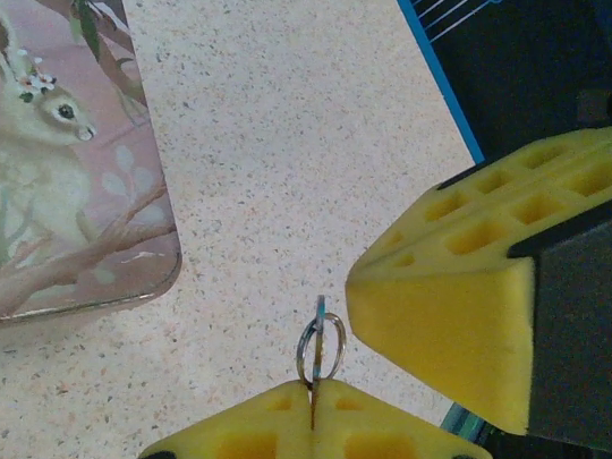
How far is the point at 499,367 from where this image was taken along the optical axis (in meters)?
0.07

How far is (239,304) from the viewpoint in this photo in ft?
0.83

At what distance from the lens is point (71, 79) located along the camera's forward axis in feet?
0.44

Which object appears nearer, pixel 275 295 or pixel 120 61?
pixel 120 61

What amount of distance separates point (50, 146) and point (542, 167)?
0.417 ft

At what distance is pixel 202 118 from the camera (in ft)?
0.91

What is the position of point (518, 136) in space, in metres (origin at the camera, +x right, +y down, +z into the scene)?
(0.283, -0.124, 0.588)

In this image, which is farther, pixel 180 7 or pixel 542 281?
pixel 180 7

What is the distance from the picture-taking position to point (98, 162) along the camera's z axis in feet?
0.43

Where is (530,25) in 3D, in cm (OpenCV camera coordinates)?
(27.5, -24.9, 54.2)

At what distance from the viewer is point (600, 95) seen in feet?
0.40

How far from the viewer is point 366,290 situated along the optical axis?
0.299 feet

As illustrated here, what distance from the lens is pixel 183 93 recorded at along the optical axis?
274 millimetres

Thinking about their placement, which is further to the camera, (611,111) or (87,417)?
(87,417)

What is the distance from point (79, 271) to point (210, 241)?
135 mm

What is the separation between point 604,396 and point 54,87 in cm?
15.4

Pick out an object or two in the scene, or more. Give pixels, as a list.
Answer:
- key (319, 313)
- small wire ring (336, 347)
